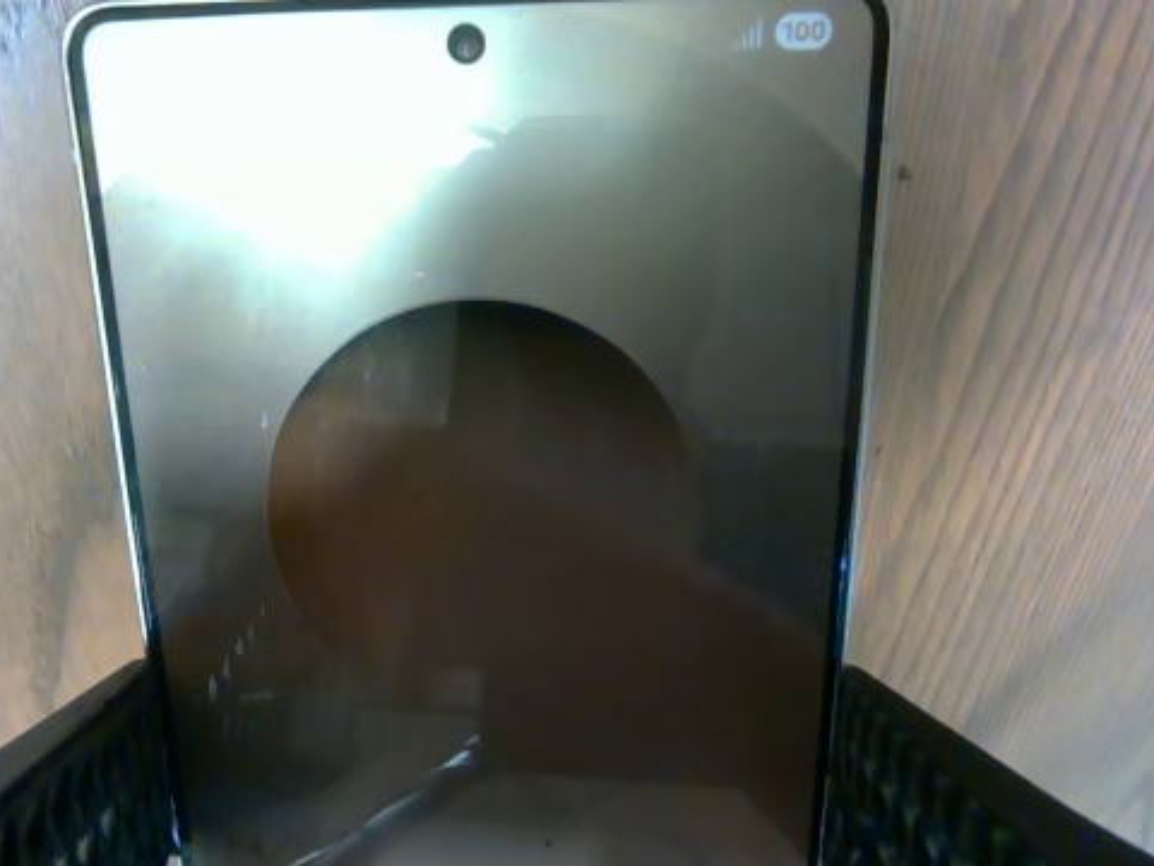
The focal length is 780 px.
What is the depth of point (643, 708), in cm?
8.8
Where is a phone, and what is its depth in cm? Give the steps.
Location: (484, 224)
Edges: (116, 431), (859, 431)
Size in pixels = 859 − 116 = 743 px
Physical size ≈ 7.9 cm
Distance from the camera = focal length × physical size / size in pixels = 780 × 7.9 / 743 = 8.3 cm
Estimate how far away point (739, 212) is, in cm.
7.6
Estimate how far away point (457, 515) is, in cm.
8.3
